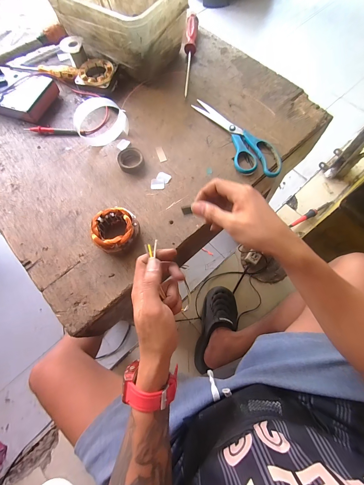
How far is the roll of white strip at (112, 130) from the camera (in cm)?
43.2
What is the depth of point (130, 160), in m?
0.419
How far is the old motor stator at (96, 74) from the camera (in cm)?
49.7
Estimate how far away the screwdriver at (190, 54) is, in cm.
51.9
